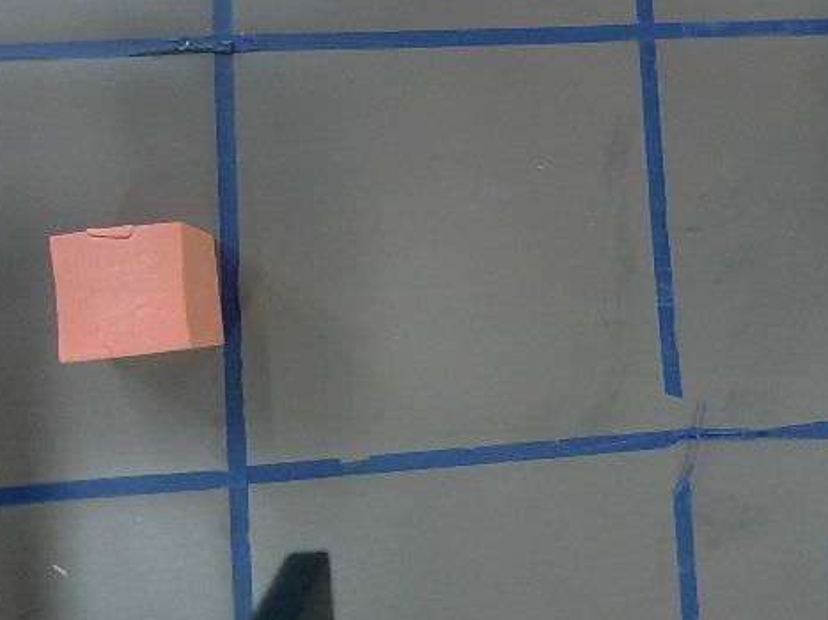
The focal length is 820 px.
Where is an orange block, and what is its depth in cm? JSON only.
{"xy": [135, 286], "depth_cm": 38.7}
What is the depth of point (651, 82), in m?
0.483
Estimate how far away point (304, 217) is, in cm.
45.6
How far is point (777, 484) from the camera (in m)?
0.475
